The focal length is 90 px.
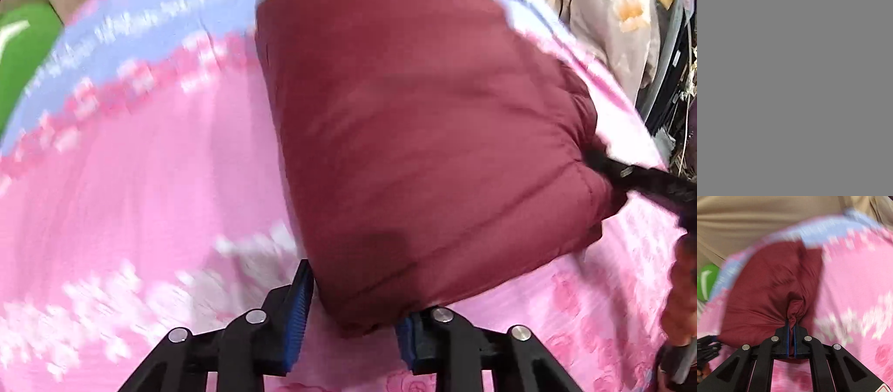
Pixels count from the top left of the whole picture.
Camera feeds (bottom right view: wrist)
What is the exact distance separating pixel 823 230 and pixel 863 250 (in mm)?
230

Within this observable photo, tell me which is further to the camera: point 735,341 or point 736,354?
point 735,341

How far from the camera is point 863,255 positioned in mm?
216

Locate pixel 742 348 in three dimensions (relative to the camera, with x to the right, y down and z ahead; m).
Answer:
(-0.043, 0.044, 0.058)

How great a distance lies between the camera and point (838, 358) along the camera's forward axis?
5.1 cm

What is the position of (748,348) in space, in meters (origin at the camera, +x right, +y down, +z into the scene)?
(-0.037, 0.044, 0.059)

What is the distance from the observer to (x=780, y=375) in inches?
4.79

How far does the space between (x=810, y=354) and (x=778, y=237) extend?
1.853ft

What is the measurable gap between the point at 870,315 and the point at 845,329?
0.195ft

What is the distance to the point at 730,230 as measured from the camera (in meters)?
0.393

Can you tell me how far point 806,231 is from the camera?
410 millimetres

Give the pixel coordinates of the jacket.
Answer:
(767,289)

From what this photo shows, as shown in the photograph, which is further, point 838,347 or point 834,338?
point 834,338

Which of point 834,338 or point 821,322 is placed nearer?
point 834,338

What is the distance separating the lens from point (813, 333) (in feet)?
0.499

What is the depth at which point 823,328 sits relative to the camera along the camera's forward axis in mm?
150

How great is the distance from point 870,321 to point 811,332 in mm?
114

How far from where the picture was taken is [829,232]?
13.21 inches
